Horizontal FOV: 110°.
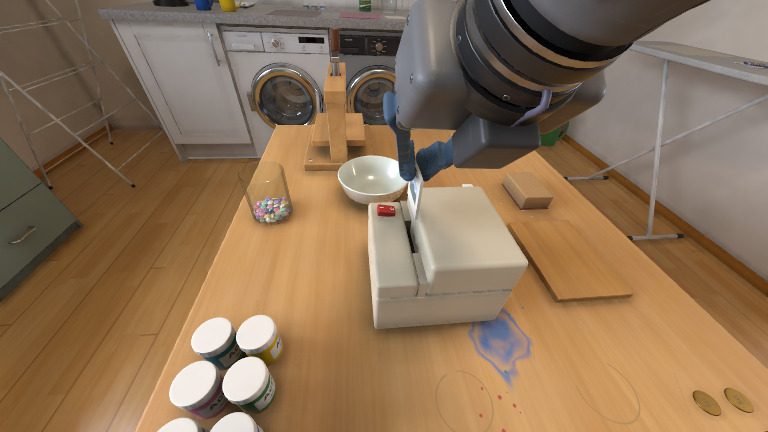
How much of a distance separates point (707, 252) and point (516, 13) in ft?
7.651

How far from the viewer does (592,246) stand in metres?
0.476

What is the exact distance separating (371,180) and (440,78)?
1.546 ft

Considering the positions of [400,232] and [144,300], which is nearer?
[400,232]

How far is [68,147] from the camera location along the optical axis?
1.979 m

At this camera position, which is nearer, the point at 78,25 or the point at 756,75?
the point at 756,75

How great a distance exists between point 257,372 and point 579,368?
0.360 metres

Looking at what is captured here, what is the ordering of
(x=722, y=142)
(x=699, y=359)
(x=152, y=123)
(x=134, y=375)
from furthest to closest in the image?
(x=152, y=123), (x=722, y=142), (x=134, y=375), (x=699, y=359)

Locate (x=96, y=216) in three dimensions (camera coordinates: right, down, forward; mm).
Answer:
(-1639, 3, 1547)

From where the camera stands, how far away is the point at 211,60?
5.269ft

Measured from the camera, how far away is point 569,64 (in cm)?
9.4

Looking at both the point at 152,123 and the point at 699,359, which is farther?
the point at 152,123

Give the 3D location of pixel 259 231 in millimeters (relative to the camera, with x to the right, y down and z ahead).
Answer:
(-215, 27, 468)

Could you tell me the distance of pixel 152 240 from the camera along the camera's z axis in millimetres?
1432

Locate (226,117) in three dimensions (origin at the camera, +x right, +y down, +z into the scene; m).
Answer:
(-1.062, -0.664, 1.829)

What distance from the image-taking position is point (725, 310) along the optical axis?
1269 millimetres

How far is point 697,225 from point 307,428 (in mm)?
2363

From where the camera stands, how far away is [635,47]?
1.488m

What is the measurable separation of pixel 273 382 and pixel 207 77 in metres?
1.969

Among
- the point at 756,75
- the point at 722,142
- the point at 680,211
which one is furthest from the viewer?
the point at 680,211

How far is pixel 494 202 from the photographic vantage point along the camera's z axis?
0.559 m

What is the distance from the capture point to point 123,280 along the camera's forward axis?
49.03 inches

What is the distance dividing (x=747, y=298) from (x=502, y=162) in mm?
2117
